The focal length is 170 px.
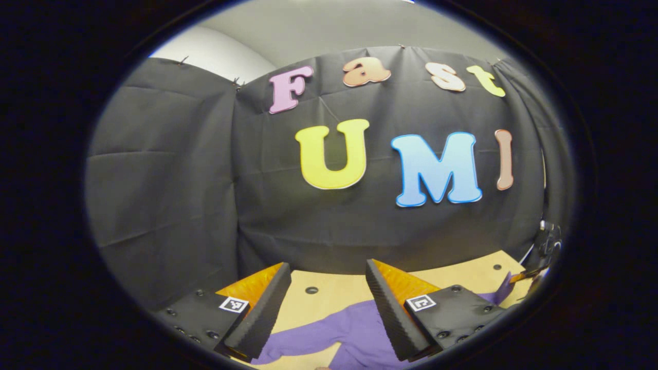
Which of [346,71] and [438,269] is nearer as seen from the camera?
[438,269]

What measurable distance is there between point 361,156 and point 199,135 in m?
1.022

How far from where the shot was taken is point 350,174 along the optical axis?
0.750 metres

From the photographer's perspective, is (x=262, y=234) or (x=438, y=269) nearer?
(x=438, y=269)

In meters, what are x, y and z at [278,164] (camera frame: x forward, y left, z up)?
(0.898, 0.290, 0.146)

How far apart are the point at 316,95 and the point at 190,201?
104.9 cm

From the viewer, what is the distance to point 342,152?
78.2 cm

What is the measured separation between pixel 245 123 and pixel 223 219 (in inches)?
31.22

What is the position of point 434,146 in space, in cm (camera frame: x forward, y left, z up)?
(60.8, -47.9, 20.8)

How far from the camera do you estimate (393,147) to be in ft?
2.238

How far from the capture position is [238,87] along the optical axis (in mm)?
1087

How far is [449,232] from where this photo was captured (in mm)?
564

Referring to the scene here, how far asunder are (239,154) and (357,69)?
1.045m

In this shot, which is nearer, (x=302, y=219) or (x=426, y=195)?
(x=426, y=195)

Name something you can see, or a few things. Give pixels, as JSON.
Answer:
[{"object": "garment", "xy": [350, 329]}]

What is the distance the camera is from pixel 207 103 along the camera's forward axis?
79.1 cm

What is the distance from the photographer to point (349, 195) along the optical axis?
739mm

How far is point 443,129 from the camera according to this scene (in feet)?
1.942
